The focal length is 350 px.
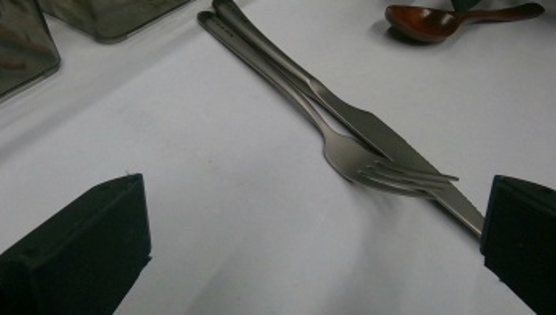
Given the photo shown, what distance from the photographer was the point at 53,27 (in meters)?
0.209

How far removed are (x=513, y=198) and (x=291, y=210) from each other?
89 millimetres

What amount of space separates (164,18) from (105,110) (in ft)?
0.297

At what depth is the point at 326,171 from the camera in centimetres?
16.4

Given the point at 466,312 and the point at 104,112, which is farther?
the point at 104,112

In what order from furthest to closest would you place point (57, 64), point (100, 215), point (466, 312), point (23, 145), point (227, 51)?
1. point (227, 51)
2. point (57, 64)
3. point (23, 145)
4. point (466, 312)
5. point (100, 215)

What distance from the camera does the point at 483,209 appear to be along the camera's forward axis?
16.0cm

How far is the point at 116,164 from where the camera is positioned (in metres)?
0.152

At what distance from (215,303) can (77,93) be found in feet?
0.424

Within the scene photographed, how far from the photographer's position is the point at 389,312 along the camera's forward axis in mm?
124

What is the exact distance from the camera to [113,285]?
75mm

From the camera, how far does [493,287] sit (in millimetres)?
135

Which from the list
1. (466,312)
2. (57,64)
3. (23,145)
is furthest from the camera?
(57,64)

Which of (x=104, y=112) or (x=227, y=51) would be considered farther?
(x=227, y=51)

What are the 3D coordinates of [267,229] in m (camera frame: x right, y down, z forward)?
(-0.004, 0.029, 0.140)

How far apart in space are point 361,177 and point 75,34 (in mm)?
187

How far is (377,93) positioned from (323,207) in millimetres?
93

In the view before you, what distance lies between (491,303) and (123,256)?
0.438 feet

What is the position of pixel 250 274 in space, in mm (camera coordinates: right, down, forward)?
(-10, 43, 127)

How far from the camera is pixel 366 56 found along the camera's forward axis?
0.232 metres

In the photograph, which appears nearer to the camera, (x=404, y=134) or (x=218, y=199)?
(x=218, y=199)

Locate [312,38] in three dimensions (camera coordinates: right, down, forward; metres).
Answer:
(0.024, -0.081, 0.238)

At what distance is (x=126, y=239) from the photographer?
79mm
